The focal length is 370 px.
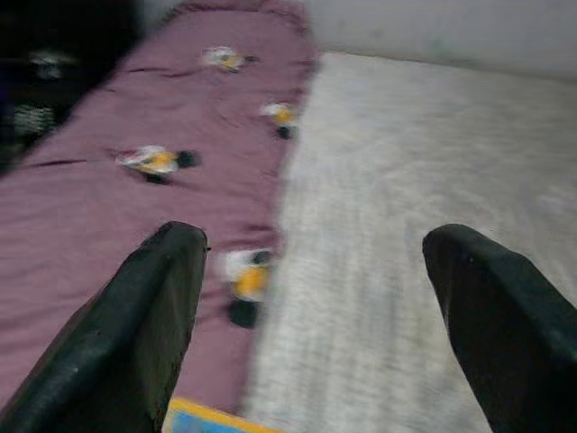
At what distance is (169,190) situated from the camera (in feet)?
1.97

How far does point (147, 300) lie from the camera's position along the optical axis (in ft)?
0.21

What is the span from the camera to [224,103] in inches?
31.66

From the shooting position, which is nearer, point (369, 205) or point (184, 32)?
point (369, 205)

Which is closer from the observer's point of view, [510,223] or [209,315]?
[209,315]

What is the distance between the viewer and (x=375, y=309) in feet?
1.57

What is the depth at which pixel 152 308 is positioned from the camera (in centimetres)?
6.5

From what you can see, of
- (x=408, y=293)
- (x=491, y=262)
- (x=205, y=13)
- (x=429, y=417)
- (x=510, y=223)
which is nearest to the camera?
(x=491, y=262)

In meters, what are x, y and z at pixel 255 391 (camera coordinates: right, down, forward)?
(-0.036, 0.191, 0.398)

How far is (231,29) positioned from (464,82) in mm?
672

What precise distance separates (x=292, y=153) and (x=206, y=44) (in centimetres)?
46.3

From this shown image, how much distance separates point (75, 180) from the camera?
0.61 metres

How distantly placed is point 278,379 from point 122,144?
0.52 m

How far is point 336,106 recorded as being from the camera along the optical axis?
2.904 ft

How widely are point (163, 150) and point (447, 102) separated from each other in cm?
71.2

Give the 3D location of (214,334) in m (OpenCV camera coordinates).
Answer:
(-0.085, 0.136, 0.420)

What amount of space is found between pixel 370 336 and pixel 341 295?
0.217 ft

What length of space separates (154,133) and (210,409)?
540 mm

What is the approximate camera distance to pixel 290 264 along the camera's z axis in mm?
527

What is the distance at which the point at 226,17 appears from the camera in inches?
40.56

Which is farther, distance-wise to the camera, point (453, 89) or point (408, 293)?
point (453, 89)

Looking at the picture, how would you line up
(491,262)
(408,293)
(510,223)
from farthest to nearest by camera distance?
(510,223), (408,293), (491,262)

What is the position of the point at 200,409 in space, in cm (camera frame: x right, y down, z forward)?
(-8.2, 18.1, 34.2)
